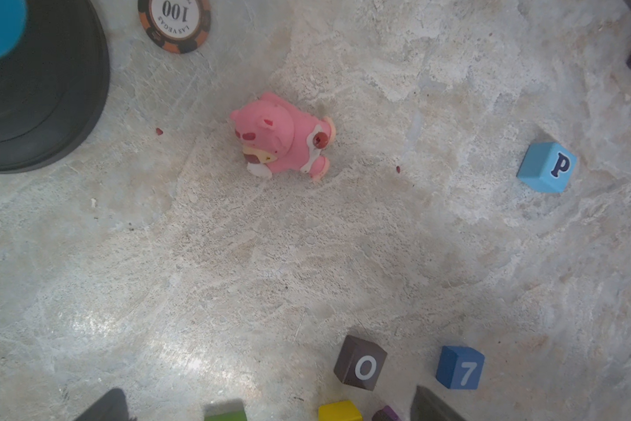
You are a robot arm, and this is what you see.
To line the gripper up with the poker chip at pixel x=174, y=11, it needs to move five centimetres to the left.
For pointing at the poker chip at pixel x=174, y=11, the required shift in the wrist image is up.
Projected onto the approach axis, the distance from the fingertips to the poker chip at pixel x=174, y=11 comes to fourteen centimetres.
